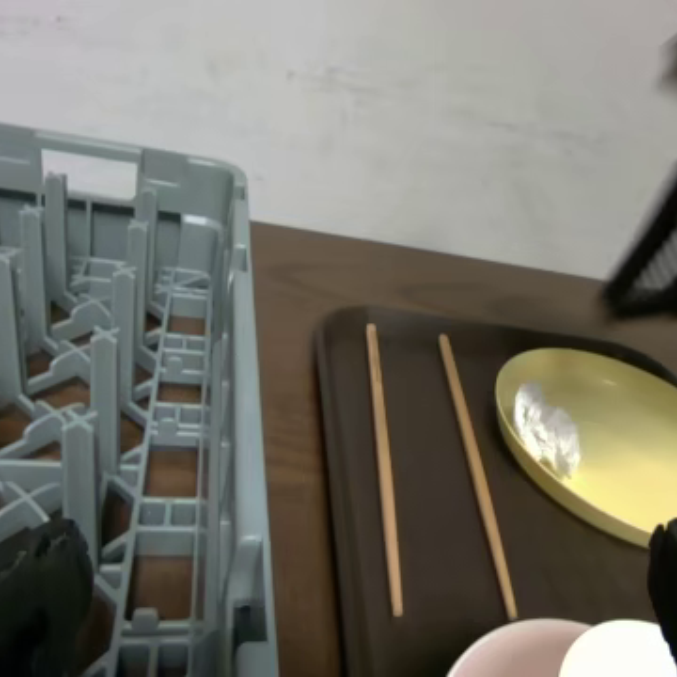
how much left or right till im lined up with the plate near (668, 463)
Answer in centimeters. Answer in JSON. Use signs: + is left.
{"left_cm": -20.4}
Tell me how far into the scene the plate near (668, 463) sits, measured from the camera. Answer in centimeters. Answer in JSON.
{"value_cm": 41.0}
